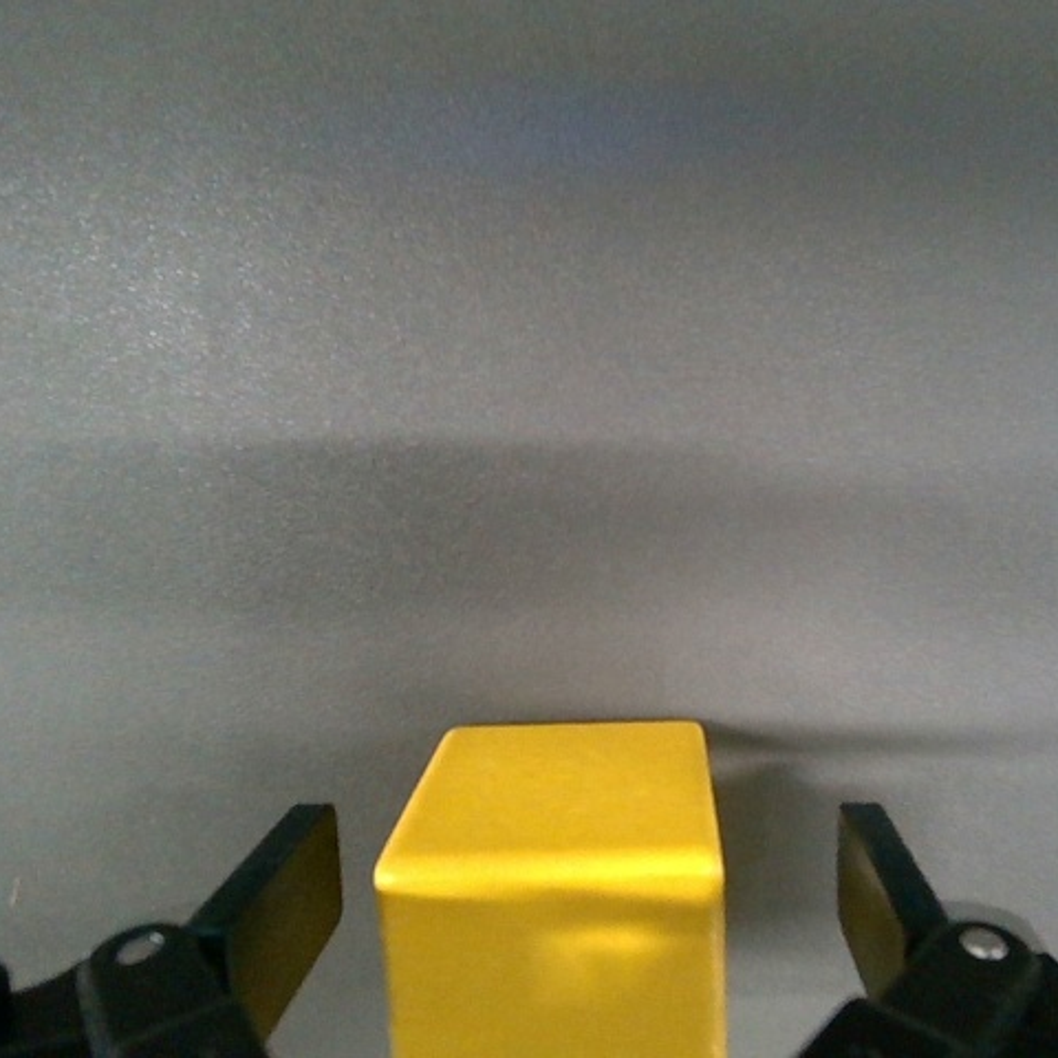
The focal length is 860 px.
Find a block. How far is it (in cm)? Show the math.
Location: (549, 869)
Opposite edges: (378, 895), (721, 888)
Span in the image = √((721 - 378)² + (895 - 888)²) = 343 px
Physical span ≈ 4.6 cm
Distance from the camera = focal length · physical span / span in the image = 860 · 4.6 / 343 = 11.5 cm
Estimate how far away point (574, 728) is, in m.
0.159
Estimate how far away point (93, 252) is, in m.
0.149
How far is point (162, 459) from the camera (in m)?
0.155
